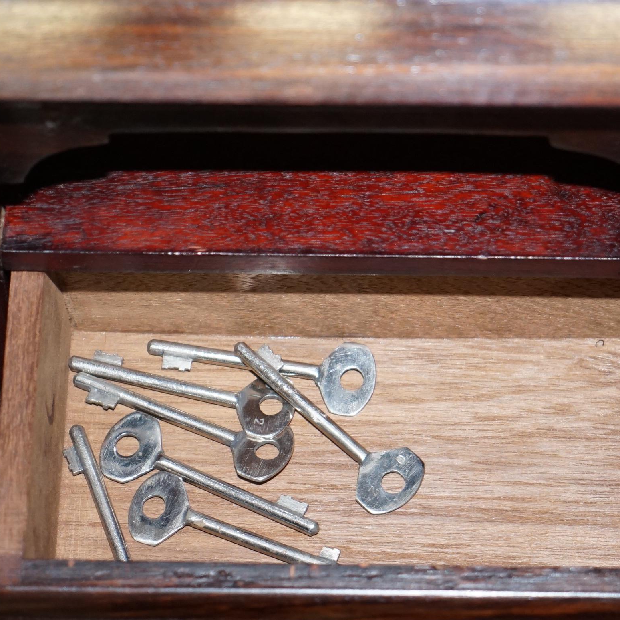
**Can u tell how long the pile of silver keys is
Answer in cm. Return JSON.**
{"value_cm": 10.0}

**Whats the length of the silver skeleton key @ x=290, y=369
Answer in cm. Return JSON.**
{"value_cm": 6.7}

